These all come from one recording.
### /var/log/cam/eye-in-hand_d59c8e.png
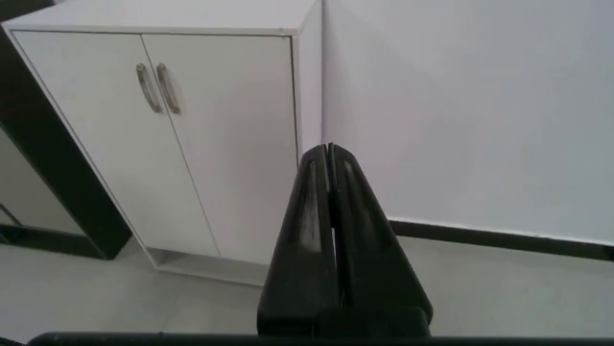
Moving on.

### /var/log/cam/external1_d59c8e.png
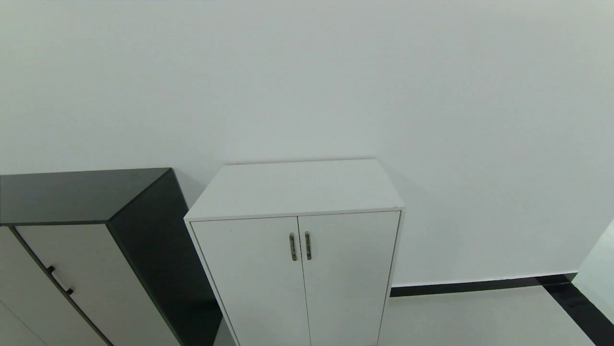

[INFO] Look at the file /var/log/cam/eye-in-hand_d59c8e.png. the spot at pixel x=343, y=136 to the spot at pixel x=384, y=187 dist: 254 millimeters
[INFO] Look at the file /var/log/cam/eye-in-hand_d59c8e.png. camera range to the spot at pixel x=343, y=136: 967 millimeters
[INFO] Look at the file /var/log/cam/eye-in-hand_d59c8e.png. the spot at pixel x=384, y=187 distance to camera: 1087 millimeters
